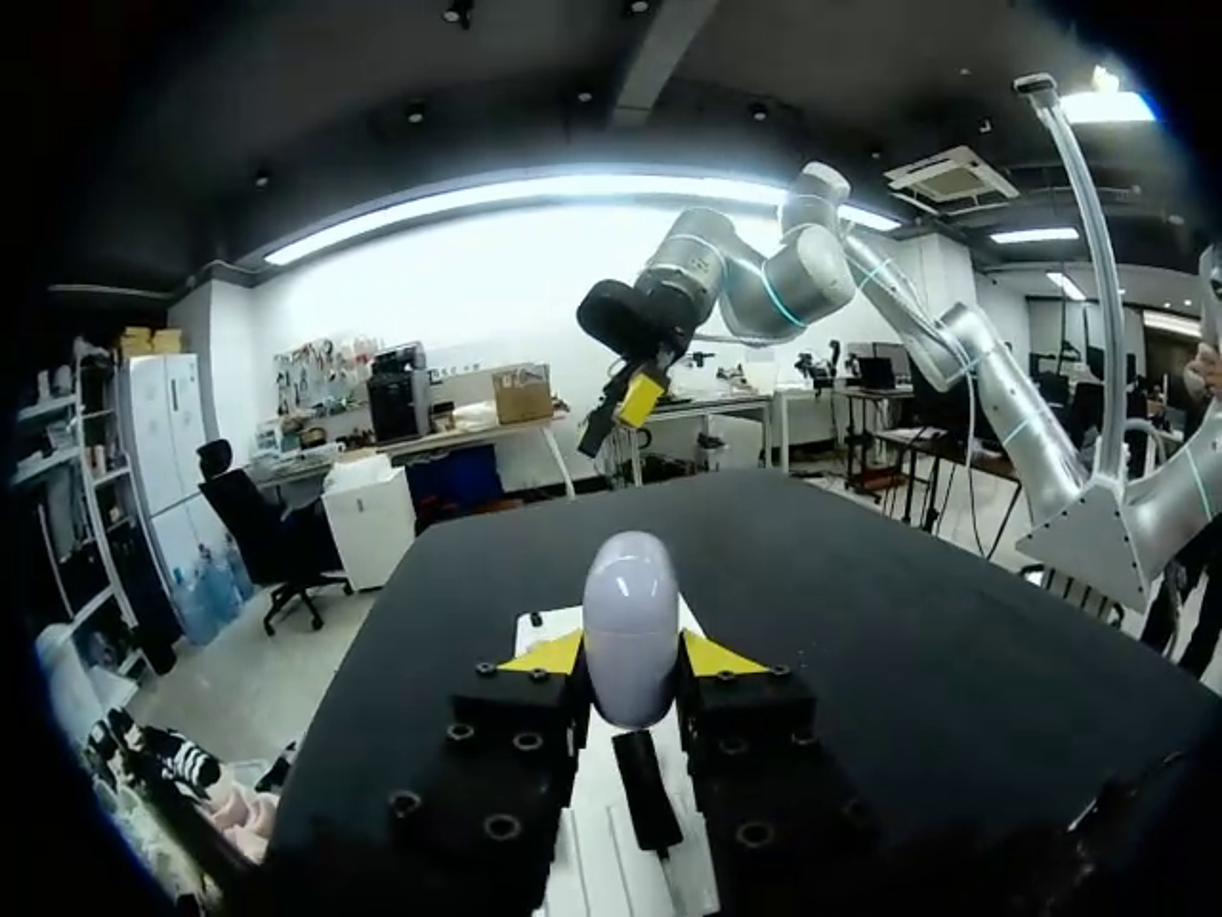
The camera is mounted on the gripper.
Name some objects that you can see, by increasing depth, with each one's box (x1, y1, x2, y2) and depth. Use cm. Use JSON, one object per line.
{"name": "white cabinet", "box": [323, 468, 414, 590], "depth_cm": 181.9}
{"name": "black coffee machine", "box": [367, 342, 432, 443], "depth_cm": 229.8}
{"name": "cardboard box", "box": [493, 363, 554, 424], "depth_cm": 238.0}
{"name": "computer monitor", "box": [857, 357, 895, 392], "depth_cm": 252.3}
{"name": "computer monitor", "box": [874, 342, 911, 382], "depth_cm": 347.7}

